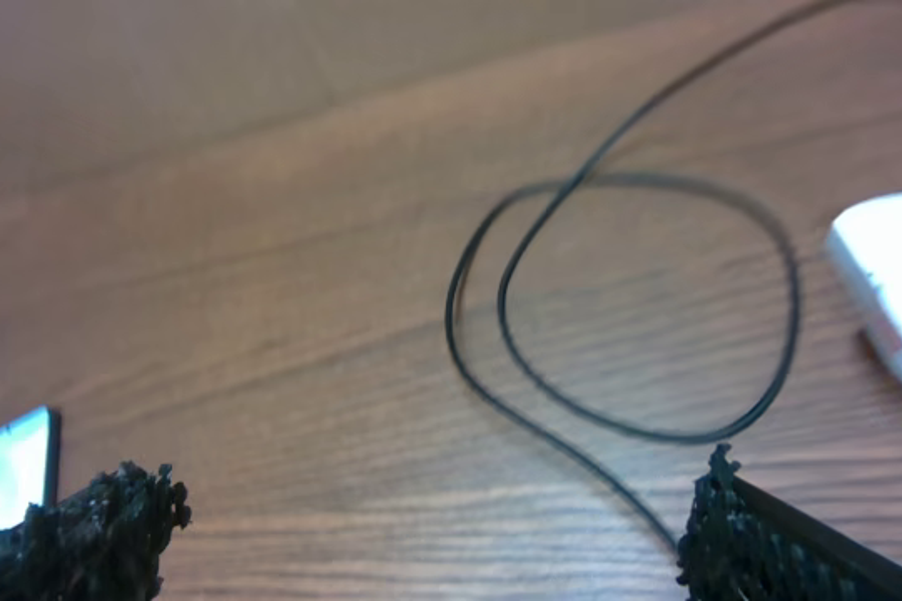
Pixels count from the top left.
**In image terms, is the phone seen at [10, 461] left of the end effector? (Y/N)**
Y.

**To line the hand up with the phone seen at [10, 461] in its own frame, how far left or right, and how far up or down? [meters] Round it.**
Left by 0.31 m, down by 0.20 m.

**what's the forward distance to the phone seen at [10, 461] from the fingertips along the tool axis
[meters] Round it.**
0.23 m.

